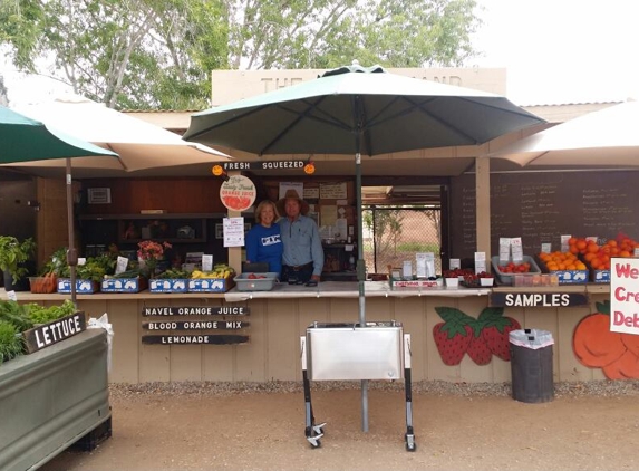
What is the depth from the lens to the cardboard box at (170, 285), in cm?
443.8
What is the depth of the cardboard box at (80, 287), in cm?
444.5
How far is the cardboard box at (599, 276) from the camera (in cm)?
435.5
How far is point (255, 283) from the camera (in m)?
4.40
